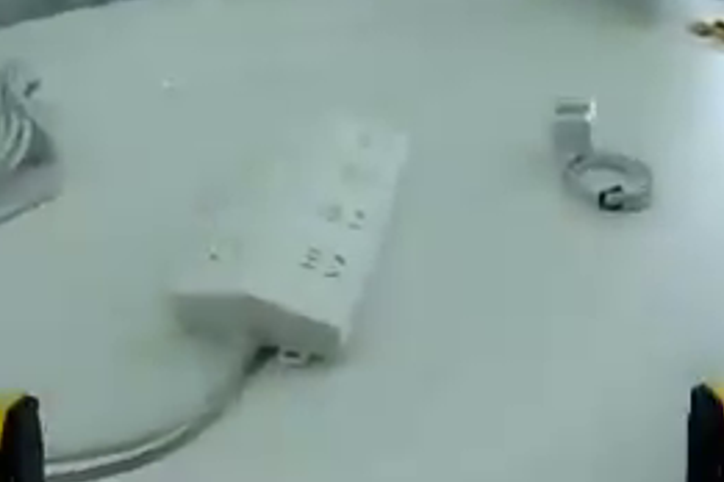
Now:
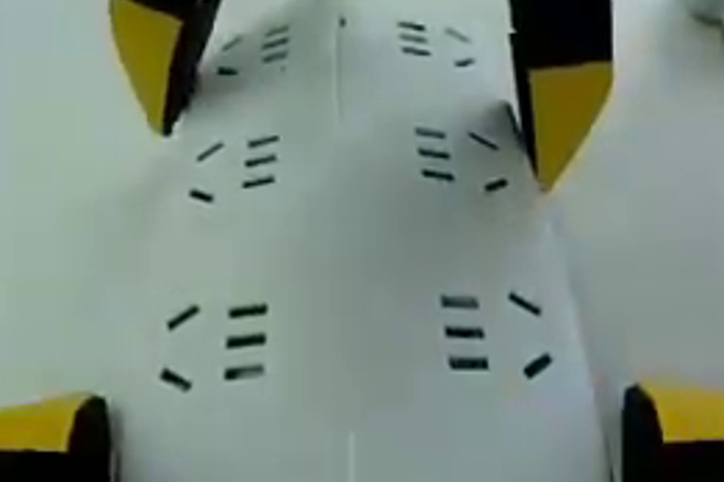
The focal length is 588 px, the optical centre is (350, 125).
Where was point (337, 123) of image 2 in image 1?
[323, 161]
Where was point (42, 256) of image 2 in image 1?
[204, 199]
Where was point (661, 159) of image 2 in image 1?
[476, 207]
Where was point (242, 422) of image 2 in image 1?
[261, 218]
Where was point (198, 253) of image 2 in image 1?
[264, 187]
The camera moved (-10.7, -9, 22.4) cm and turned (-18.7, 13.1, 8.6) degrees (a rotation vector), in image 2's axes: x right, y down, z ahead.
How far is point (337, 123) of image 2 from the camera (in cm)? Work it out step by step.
Same point in image 1: (323, 161)
Lens distortion: small
Without the rotation = (323, 161) rotated by (18.7, -13.1, -8.6) degrees = (171, -22)
Disparity in x = 171 − 337 = -166 px
Pixels from centre = 171 − 350 = -179 px
Depth = (focal length × move right − pixels from centre × move ahead) / disparity = (588 × (-10.7) − (-179) × 22.4) / (-166) = (-6291.6 − (-4009.6)) / (-166) = -2282 / (-166) = 13.7 cm
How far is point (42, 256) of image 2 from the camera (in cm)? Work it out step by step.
Same point in image 1: (204, 199)
Lens distortion: too large to triangulate
Estimated depth ≈ 14.7 cm
